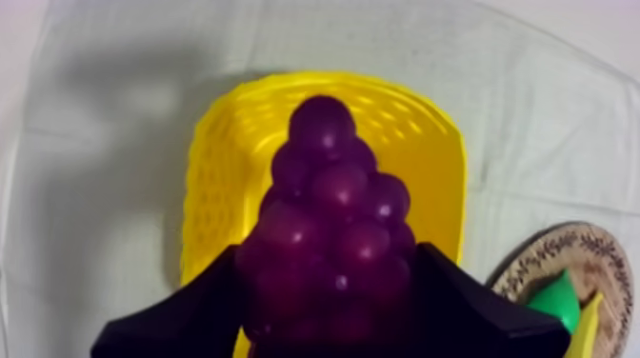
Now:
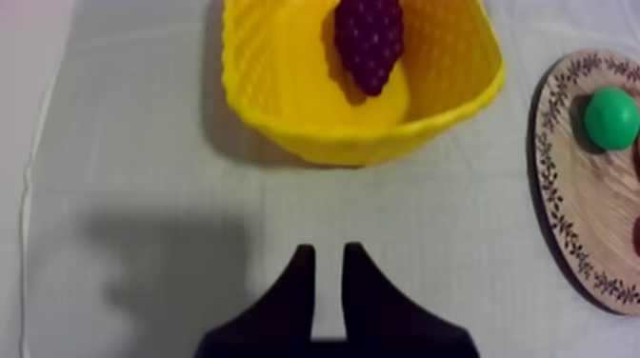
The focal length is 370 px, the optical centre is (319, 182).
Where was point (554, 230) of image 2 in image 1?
out of view
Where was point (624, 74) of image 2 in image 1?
[593, 251]
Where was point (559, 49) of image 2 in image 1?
[541, 220]
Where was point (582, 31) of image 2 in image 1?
[574, 197]
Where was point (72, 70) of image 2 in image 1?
[28, 153]
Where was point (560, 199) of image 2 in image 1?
out of view
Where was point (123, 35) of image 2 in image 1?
[79, 125]
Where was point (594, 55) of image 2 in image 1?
[572, 233]
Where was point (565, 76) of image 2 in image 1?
[530, 260]
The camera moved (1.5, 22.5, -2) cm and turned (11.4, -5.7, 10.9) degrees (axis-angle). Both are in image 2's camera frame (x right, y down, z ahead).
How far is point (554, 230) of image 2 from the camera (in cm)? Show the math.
Same point in image 1: out of view, so can't triangulate
Estimated depth ≈ 29.4 cm
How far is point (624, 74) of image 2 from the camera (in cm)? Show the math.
Same point in image 1: (593, 251)
Lens distortion: too large to triangulate
Estimated depth ≈ 33.8 cm
